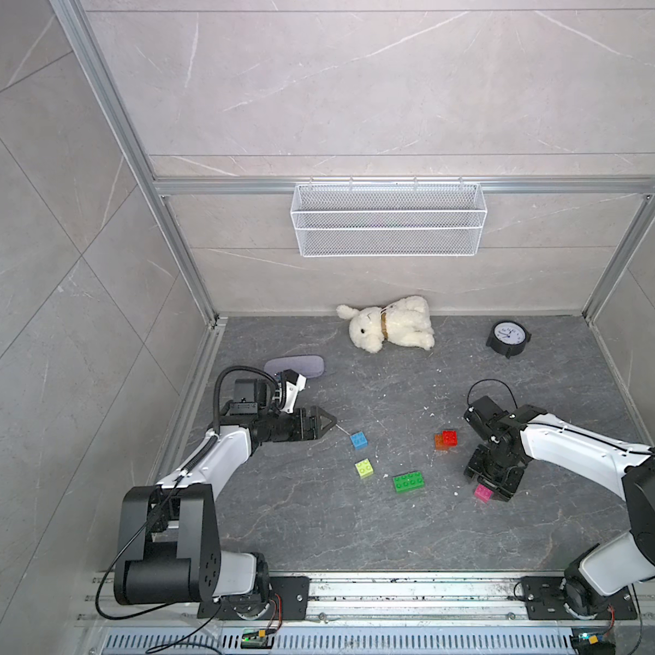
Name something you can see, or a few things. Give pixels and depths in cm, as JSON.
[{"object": "white vented cable tray", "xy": [121, 640], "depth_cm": 71.7}, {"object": "black round clock", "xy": [507, 338], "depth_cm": 113.2}, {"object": "lime lego brick", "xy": [364, 468], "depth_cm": 90.1}, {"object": "white plush dog toy", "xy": [405, 319], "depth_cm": 107.7}]
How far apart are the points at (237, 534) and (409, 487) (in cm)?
37.6
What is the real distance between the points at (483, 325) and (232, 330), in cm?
76.0
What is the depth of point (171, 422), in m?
1.062
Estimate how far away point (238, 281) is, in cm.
117.0
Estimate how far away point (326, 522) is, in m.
0.843
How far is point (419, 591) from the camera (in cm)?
76.6
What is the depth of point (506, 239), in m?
1.061
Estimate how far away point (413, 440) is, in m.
0.965
